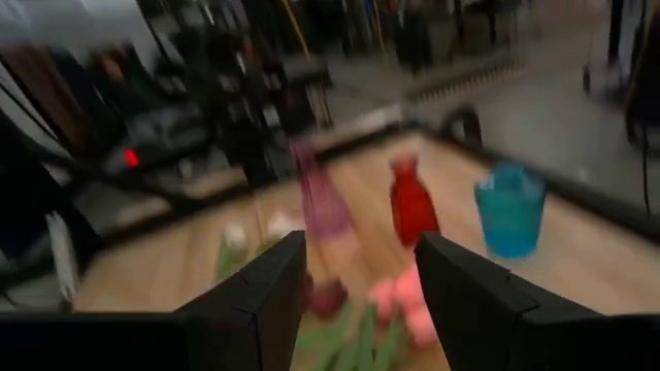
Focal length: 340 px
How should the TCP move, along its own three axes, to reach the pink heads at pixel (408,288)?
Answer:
Right: 6.6 cm, down: 16.0 cm, forward: 18.6 cm.
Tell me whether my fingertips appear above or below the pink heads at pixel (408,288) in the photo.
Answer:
Above.
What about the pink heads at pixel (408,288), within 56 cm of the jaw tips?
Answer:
Yes.
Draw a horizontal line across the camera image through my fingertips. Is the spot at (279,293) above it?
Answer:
No.
